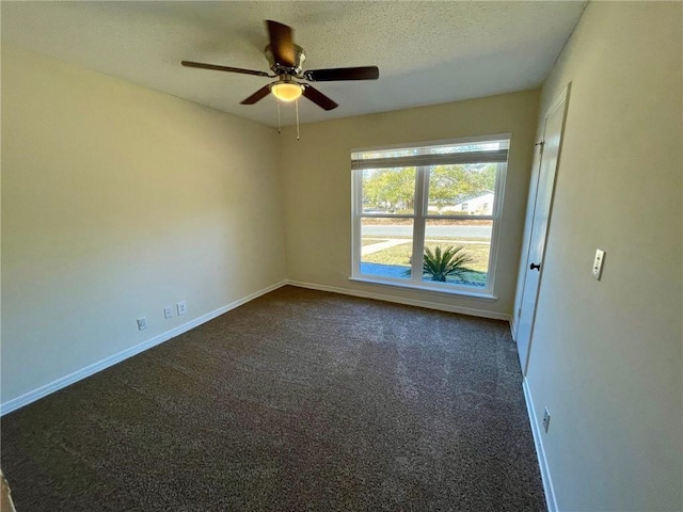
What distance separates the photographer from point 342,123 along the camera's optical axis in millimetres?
3426

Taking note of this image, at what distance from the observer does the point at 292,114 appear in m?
3.26

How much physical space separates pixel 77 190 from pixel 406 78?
9.08ft

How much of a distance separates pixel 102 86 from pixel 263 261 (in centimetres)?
241

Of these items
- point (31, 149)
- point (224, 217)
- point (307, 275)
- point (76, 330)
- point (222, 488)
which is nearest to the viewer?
point (222, 488)

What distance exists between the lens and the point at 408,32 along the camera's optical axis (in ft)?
5.37

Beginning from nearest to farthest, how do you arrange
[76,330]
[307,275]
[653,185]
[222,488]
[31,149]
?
1. [653,185]
2. [222,488]
3. [31,149]
4. [76,330]
5. [307,275]

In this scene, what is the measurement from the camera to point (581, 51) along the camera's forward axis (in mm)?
1441

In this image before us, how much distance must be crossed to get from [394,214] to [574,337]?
248 centimetres

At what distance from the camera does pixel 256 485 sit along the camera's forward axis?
1.35 metres

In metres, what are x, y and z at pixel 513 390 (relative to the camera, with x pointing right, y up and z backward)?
(1.27, -1.00, -1.96)

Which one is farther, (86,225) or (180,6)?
(86,225)

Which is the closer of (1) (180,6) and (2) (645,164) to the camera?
(2) (645,164)

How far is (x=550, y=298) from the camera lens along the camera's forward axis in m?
1.63

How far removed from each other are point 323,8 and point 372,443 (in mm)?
2453

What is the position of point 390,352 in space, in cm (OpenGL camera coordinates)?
(45, -89, -246)

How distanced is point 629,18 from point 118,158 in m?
3.18

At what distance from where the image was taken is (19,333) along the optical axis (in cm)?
186

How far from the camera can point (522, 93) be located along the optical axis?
8.39 ft

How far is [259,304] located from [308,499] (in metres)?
2.55

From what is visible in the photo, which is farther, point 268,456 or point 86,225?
point 86,225

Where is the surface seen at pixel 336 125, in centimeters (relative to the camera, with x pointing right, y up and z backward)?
(-6, 170, -346)

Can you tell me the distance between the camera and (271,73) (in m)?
2.08
